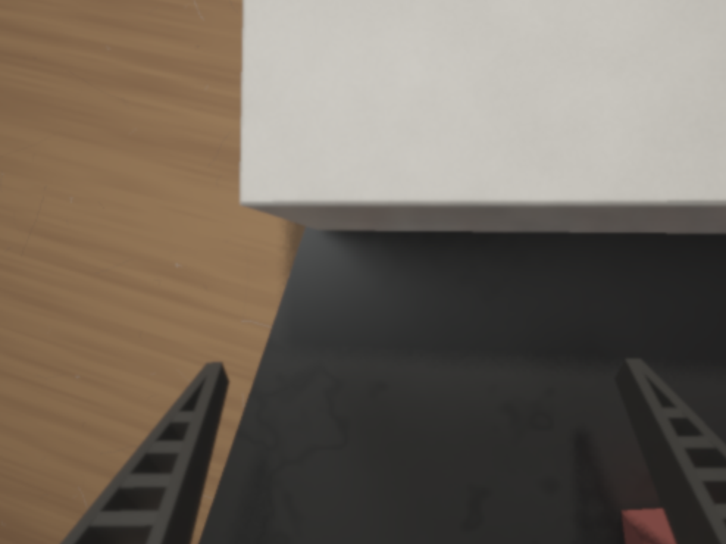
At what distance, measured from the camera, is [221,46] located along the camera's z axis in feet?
0.606

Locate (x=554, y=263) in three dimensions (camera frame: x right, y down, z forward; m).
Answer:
(0.065, -0.003, 0.159)

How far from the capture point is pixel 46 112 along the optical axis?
200mm

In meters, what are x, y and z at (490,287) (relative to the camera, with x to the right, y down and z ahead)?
(0.044, 0.005, 0.163)

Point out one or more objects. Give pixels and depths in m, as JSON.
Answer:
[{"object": "box", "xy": [553, 80], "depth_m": 0.100}]

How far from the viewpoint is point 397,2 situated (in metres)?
0.107

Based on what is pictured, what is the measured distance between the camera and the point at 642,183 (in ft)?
0.314

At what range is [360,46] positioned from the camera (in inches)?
4.26

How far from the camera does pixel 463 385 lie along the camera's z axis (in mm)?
165

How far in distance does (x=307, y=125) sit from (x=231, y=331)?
0.323 ft

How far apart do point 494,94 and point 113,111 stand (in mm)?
157

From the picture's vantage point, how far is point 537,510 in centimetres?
15.9

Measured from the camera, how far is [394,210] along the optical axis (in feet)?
0.385
